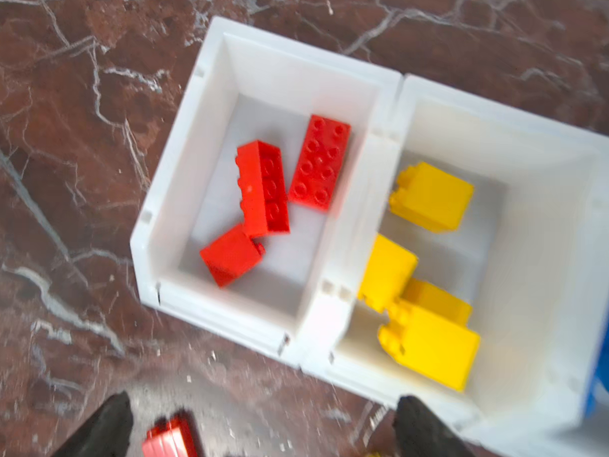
Prompt: What's the distance between the gripper's fingertips and the small yellow lego at column 430, row 200?
[A] 36.0cm
[B] 68.3cm
[C] 19.0cm
Response: [C]

Prompt: Is the yellow brick at column 393, row 262 located on the left relative to the gripper in this image?
[A] Yes
[B] No
Response: [B]

Prompt: Estimate how far the red lego at column 326, row 139 sits to the left or right of the gripper tips.
[A] left: 5.3cm
[B] right: 5.3cm
Response: [B]

Prompt: In the wrist-mounted camera's picture, how far above or below the tool's aim does the red lego at column 326, row 139 appear, in centimeters?
Response: up: 2.0cm

Prompt: How far in the gripper's pointing direction does the red lego at column 326, row 139 lie beyond the fingertips?
[A] 9.4cm
[B] 18.8cm
Response: [B]

